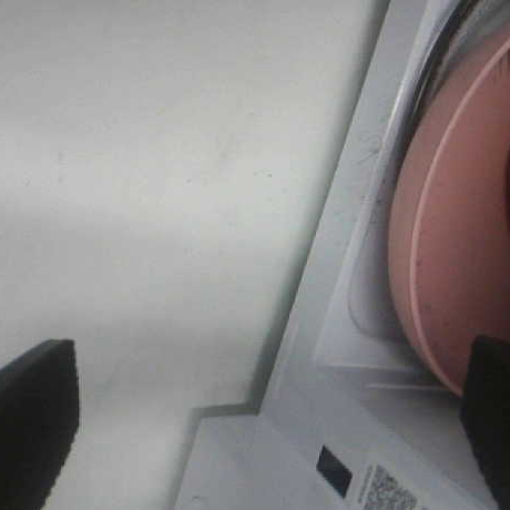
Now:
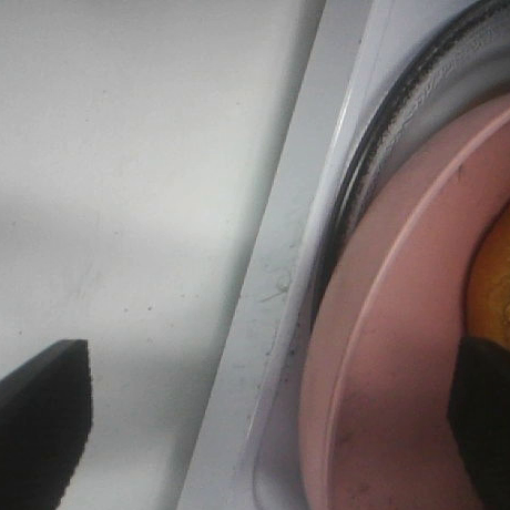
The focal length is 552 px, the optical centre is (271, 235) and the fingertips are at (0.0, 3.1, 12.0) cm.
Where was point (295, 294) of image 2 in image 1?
[384, 153]
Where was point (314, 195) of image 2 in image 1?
[400, 81]
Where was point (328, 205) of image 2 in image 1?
[412, 88]
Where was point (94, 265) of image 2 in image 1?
[237, 136]
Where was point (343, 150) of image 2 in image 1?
[422, 48]
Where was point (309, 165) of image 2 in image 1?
[397, 60]
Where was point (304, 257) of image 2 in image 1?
[392, 126]
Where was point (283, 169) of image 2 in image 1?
[374, 65]
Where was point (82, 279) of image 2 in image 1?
[228, 146]
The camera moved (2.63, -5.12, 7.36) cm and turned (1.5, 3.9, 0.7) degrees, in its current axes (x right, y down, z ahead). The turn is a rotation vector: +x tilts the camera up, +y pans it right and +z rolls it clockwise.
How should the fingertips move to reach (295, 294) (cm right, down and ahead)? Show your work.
Match in image 1: (384, 153)
Lens distortion: small
Corrected for the turn = (384, 153) rotated by (-1.5, -3.9, -0.7) degrees = (344, 167)
Parallax in y = 167 − 294 = -127 px
Pixels from centre = 167 − 235 = -68 px
Depth = (focal length × move down − pixels from centre × move ahead) / parallax = (552 × (-5.12) − (-68) × 7.36) / (-127) = (-2826.24 − (-500.48)) / (-127) = -2325.76 / (-127) = 18.3 cm
Right of the camera = (x − centre x) × depth / focal length = (295 − 271) × 18.3 / 552 = 0.8 cm
Down from the camera = (y − centre y) × depth / focal length = (294 − 235) × 18.3 / 552 = 2.0 cm
From the fingertips = (right, down, depth) − fingertips = (0.8, 2.0, 18.3) − (0.0, 3.1, 12.0) = (0.8, -1.1, 6.3) cm
Would the fingertips close on that exact spot? no
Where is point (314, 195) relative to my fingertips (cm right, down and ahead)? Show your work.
Match in image 1: (400, 81)
Lens distortion: small
Corrected for the turn = (400, 81) rotated by (-1.5, -3.9, -0.7) degrees = (358, 97)
Parallax in y = 97 − 195 = -98 px
Pixels from centre = 97 − 235 = -138 px
Depth = (focal length × move down − pixels from centre × move ahead) / parallax = (552 × (-5.12) − (-138) × 7.36) / (-98) = (-2826.24 − (-1015.68)) / (-98) = -1810.56 / (-98) = 18.5 cm
Right of the camera = (x − centre x) × depth / focal length = (314 − 271) × 18.5 / 552 = 1.4 cm
Down from the camera = (y − centre y) × depth / focal length = (195 − 235) × 18.5 / 552 = -1.3 cm
From the fingertips = (right, down, depth) − fingertips = (1.4, -1.3, 18.5) − (0.0, 3.1, 12.0) = (1.4, -4.4, 6.5) cm
Would the fingertips close on that exact spot? no
